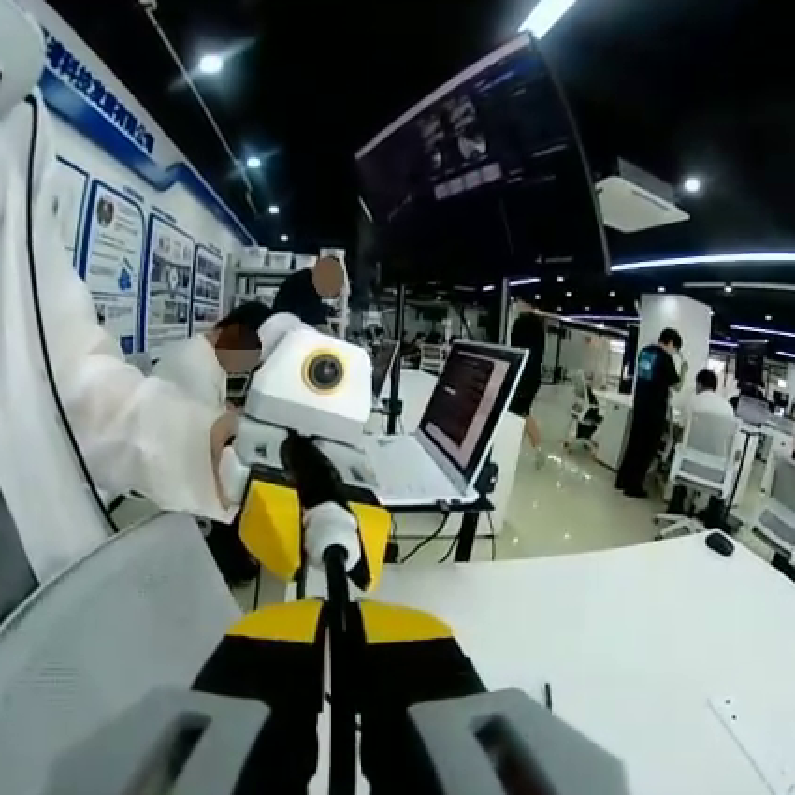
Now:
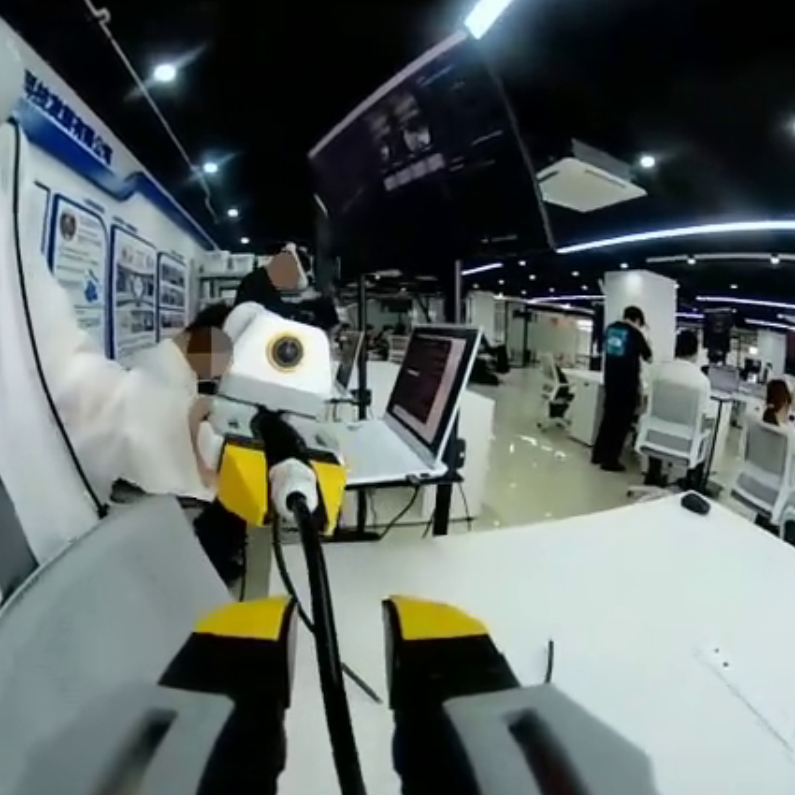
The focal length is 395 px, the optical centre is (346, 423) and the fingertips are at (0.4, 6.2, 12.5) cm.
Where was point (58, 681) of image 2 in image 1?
[60, 704]
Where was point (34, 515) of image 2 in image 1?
[36, 530]
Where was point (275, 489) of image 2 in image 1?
[311, 537]
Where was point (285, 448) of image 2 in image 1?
[320, 484]
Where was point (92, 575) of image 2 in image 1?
[99, 594]
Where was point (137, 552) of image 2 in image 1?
[148, 571]
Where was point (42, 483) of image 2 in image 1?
[45, 495]
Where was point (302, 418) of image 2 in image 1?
[336, 445]
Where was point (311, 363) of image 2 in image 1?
[351, 386]
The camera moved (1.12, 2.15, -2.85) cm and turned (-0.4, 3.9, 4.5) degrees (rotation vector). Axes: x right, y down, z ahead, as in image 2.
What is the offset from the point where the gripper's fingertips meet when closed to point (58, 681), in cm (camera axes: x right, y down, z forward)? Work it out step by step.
Same point in image 1: (60, 704)
Lens distortion: too large to triangulate
Depth by eye ≈ 16.2 cm
Right of the camera ≈ -18.8 cm
Down from the camera ≈ 16.9 cm
From the fingertips = (right, down, depth) - fingertips = (-18.8, 16.9, 16.2) - (0.4, 6.2, 12.5) = (-19.2, 10.7, 3.7) cm
If I closed now, would that point be between the fingertips? no
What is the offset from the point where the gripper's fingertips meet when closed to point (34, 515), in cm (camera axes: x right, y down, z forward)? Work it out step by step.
Same point in image 1: (36, 530)
Lens distortion: too large to triangulate
Depth by eye ≈ 22.2 cm
Right of the camera ≈ -23.5 cm
Down from the camera ≈ 6.9 cm
From the fingertips = (right, down, depth) - fingertips = (-23.5, 6.9, 22.2) - (0.4, 6.2, 12.5) = (-23.9, 0.7, 9.7) cm
If I closed now, would that point be between the fingertips? no
